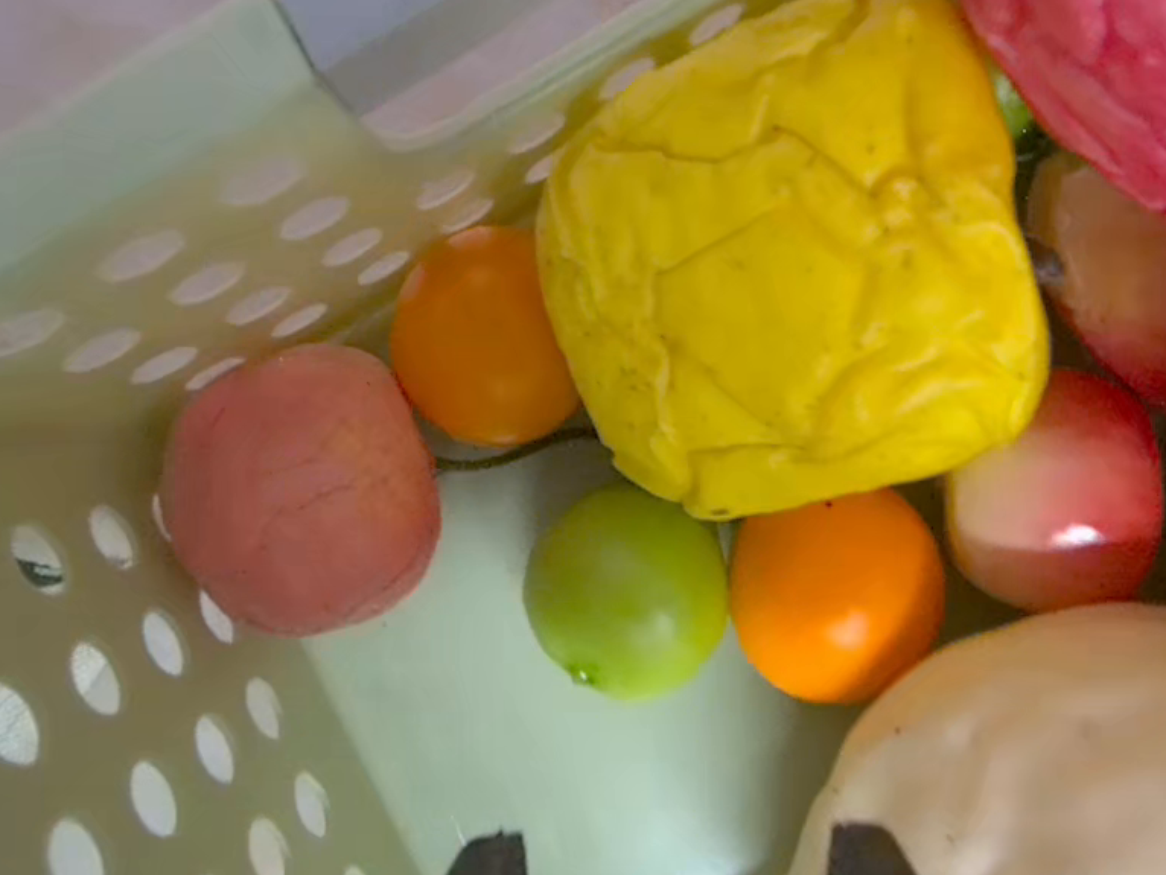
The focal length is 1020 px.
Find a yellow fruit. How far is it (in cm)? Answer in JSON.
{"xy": [787, 279], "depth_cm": 12.1}
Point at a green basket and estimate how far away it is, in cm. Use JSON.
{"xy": [178, 805], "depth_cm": 12.2}
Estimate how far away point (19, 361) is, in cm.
11.5
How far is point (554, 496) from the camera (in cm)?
17.5
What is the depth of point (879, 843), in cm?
8.9
